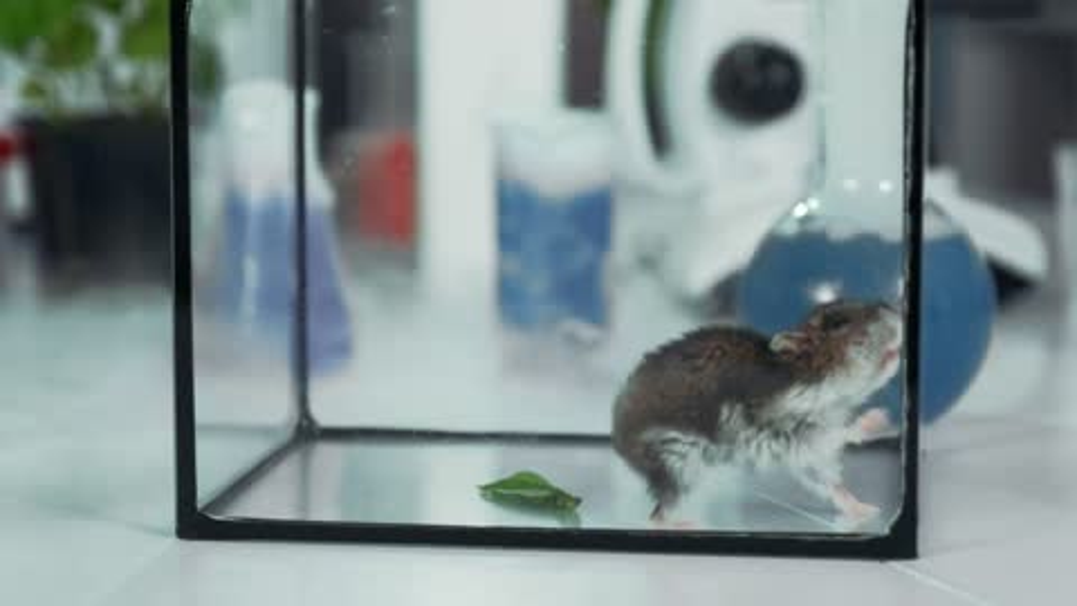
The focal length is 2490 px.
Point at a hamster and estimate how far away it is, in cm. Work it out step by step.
Position in the image: (759, 402)
Edges: (613, 443), (898, 364)
Size in pixels = √((898 − 613)² + (443 − 364)²) = 296 px
Real size ≈ 10.1 cm
Depth = focal length × real size ÷ size in pixels = 2490 × 10.1 ÷ 296 = 85.0 cm
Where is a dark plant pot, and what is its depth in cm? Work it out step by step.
Position in the image: (102, 198)
Edges: (84, 120), (120, 279)
Size in pixels = √((120 − 84)² + (279 − 120)²) = 163 px
Real size ≈ 10.1 cm
Depth = focal length × real size ÷ size in pixels = 2490 × 10.1 ÷ 163 = 154.3 cm
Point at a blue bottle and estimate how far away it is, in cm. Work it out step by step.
Position in the image: (274, 236)
Edges: (256, 86), (313, 373)
Size in pixels = √((313 − 256)² + (373 − 86)²) = 293 px
Real size ≈ 12.4 cm
Depth = focal length × real size ÷ size in pixels = 2490 × 12.4 ÷ 293 = 105.4 cm
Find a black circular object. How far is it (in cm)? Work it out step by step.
Position in the image: (757, 81)
Edges: (712, 86), (802, 77)
Size in pixels = √((802 − 712)² + (86 − 77)²) = 90 px
Real size ≈ 4.8 cm
Depth = focal length × real size ÷ size in pixels = 2490 × 4.8 ÷ 90 = 132.8 cm
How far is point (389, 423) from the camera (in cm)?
99.1
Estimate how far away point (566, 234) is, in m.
1.060
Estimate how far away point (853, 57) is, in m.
0.913
